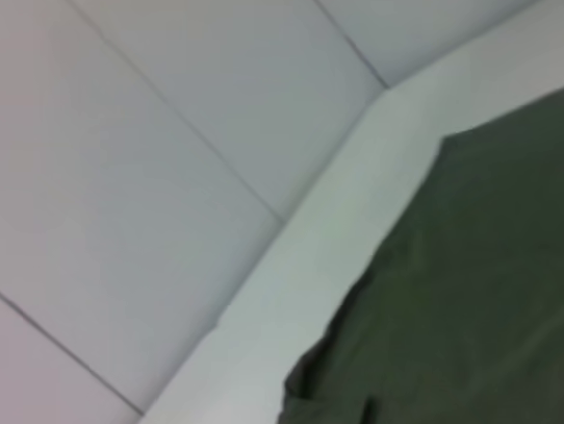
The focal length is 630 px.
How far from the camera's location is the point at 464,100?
0.88 metres

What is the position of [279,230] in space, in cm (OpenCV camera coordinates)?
(-0.4, 3.2, 107.9)

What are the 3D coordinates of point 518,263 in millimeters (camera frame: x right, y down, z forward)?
(188, 40, 498)

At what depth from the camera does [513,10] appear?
3.302 ft

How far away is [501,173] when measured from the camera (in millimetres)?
634

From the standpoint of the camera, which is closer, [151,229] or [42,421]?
[42,421]

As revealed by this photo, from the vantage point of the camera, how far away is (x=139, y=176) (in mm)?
955

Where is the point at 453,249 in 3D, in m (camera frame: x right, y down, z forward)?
(0.160, 0.035, 0.588)

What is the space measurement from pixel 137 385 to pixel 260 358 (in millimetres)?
253

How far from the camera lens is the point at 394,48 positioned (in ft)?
3.89

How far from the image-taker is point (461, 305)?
1.676ft

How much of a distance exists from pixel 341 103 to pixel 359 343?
71.3cm

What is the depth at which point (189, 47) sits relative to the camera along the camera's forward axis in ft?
3.45

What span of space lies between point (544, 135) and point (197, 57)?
613 mm

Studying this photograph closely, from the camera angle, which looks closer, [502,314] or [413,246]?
[502,314]

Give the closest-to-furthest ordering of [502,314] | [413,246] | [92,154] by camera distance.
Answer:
[502,314], [413,246], [92,154]

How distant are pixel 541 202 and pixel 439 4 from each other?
63.2 centimetres

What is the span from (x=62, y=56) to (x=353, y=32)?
54.7cm

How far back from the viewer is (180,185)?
991mm

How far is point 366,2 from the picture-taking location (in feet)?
3.77

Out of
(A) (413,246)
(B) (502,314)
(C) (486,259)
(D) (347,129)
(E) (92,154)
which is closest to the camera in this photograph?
(B) (502,314)

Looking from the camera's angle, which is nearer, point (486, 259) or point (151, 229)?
point (486, 259)
